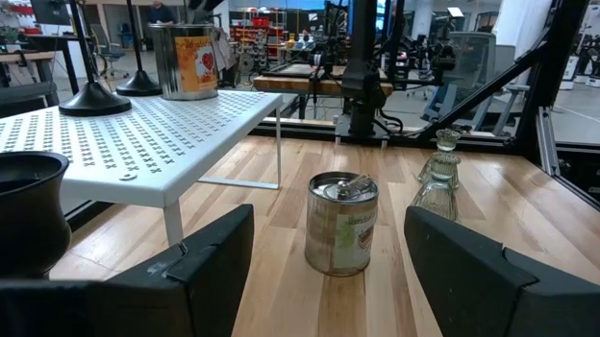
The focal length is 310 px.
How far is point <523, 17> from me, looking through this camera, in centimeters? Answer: Roughly 266.5 centimeters from the viewpoint.
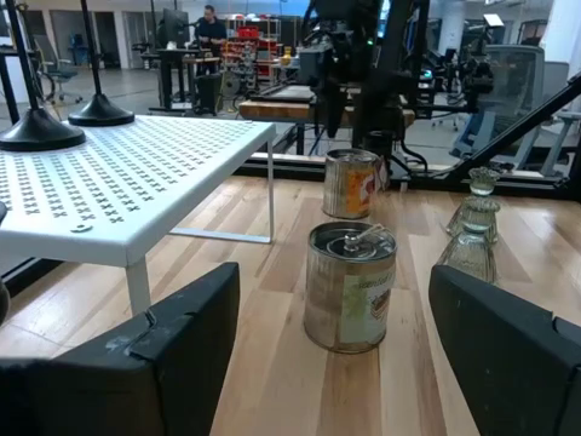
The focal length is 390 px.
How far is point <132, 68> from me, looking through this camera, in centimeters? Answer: Roughly 406.5 centimeters from the viewpoint.
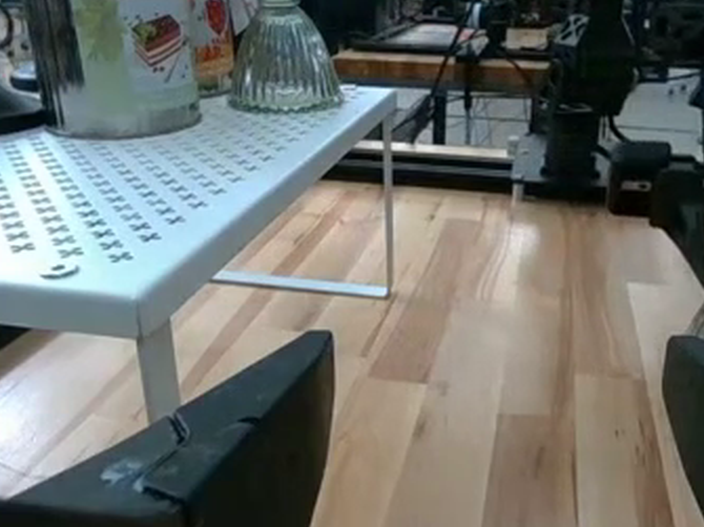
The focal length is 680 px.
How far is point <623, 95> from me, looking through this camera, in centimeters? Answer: Roughly 66.1 centimeters from the viewpoint.
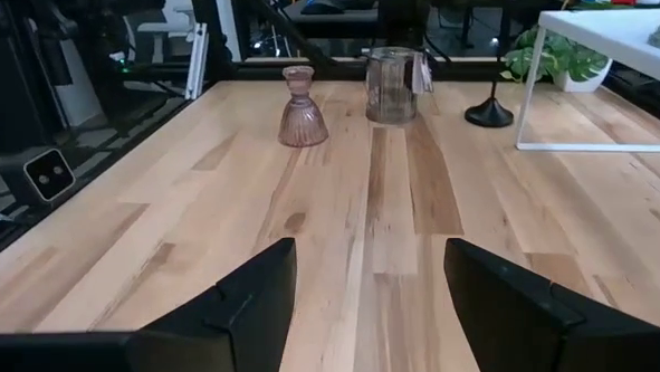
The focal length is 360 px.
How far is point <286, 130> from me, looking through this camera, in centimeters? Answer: Roughly 47.8 centimeters from the viewpoint.
